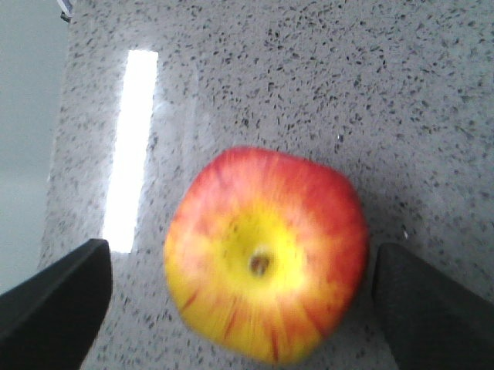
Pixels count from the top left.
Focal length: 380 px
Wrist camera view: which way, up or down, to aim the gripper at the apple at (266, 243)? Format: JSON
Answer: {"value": "up"}
